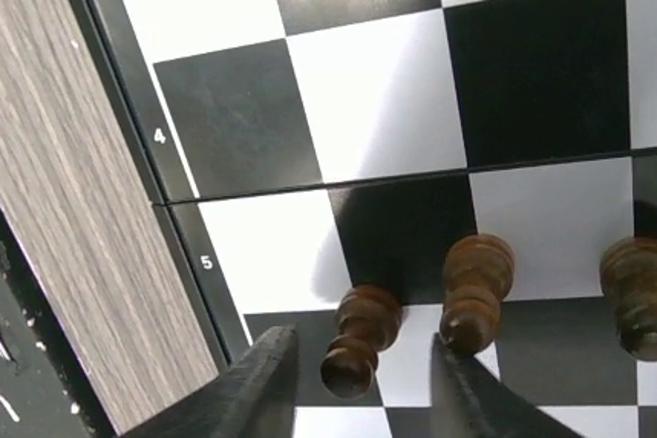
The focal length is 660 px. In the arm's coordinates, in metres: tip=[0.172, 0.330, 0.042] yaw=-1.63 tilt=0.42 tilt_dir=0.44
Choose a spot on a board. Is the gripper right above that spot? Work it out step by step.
Board: at (547, 74)
Spot straight below the gripper: (358, 346)
Error right in the picture ≈ 0.034 m
Error up in the picture ≈ 0.060 m
Picture right, in the arm's axes = (cos(yaw), sin(yaw)) = (cos(-1.63), sin(-1.63)) = (-0.059, -0.998)
Picture up, in the arm's axes = (-sin(yaw), cos(yaw)) = (0.998, -0.059)
Move = error right * picture right + error up * picture up = 0.034 * (-0.059, -0.998) + 0.060 * (0.998, -0.059) = (0.058, -0.037) m
Goal = tip + move = (0.172, 0.330) + (0.058, -0.037) = (0.230, 0.293) m
Length of the move = sqrt(0.058^2 + (-0.037)^2) = 0.069 m
Lined up (within 0.02 m)? 0.069 >= 0.02, so no
